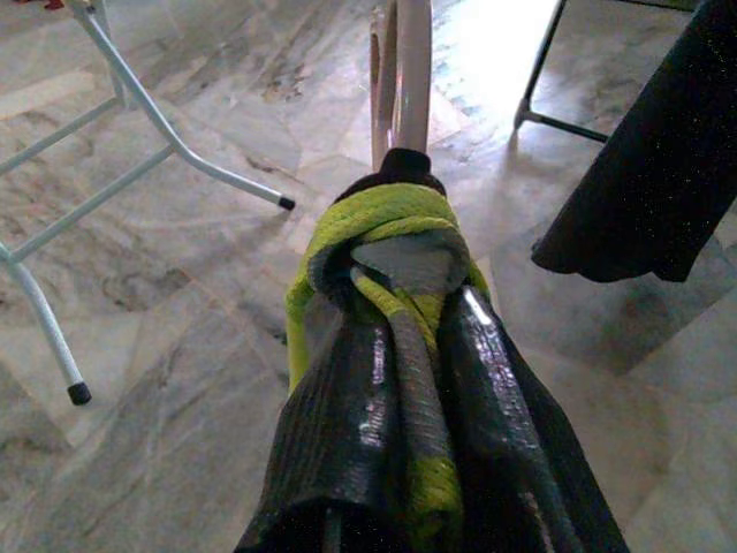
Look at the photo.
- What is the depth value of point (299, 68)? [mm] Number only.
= 1300
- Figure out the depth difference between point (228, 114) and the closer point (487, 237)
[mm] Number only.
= 238
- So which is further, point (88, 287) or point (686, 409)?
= point (88, 287)
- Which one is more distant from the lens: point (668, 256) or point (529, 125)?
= point (529, 125)
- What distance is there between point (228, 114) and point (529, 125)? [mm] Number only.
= 759
